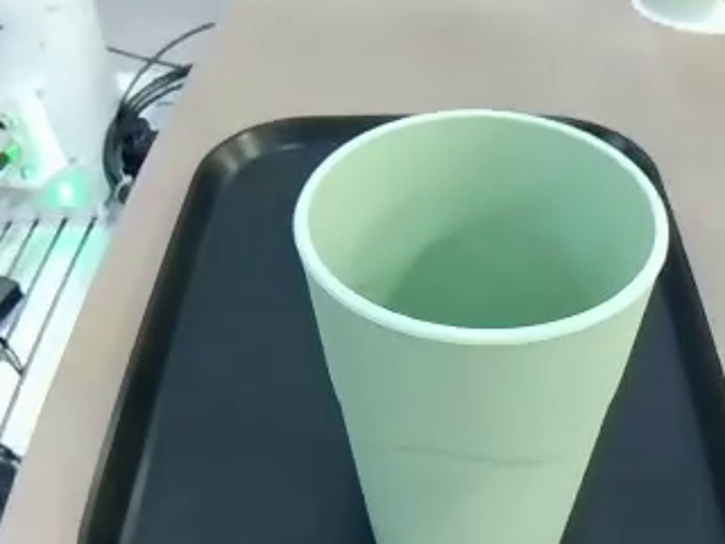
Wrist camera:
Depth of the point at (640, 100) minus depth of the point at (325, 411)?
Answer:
Depth difference is 18.0 cm.
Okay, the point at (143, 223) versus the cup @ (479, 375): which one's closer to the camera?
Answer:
The closer one is the cup @ (479, 375).
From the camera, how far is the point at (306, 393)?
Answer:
It's 36.0 cm away.
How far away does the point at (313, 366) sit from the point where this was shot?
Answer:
The point at (313, 366) sits about 37.2 cm away.
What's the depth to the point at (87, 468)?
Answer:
It's about 33.8 cm away.
